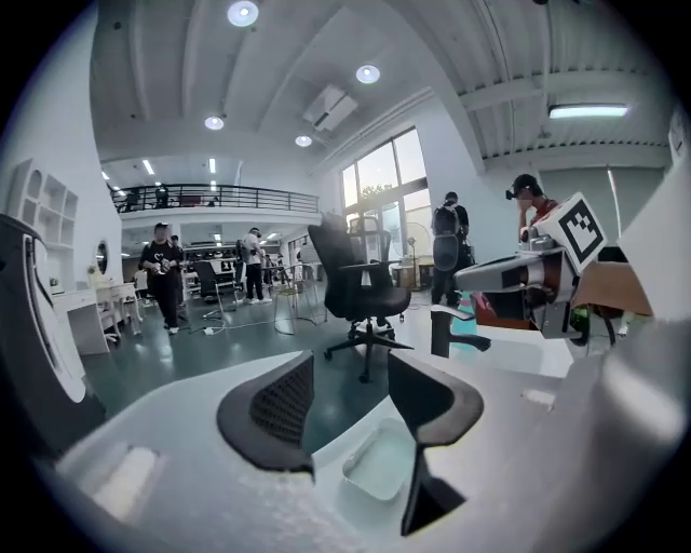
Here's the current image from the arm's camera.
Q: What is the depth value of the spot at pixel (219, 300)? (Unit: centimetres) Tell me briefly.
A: That's 216 centimetres.
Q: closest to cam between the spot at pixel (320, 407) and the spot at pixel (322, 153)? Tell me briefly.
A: The spot at pixel (320, 407) is closer.
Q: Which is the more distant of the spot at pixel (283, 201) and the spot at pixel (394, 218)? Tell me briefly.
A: The spot at pixel (283, 201), by depth.
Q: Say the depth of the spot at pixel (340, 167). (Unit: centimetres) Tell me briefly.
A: That's 579 centimetres.
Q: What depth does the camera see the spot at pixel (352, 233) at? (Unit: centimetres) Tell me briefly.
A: It's roughly 151 centimetres from the lens.
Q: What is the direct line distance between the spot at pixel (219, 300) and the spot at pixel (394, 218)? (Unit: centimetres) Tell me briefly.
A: 457 centimetres or so.
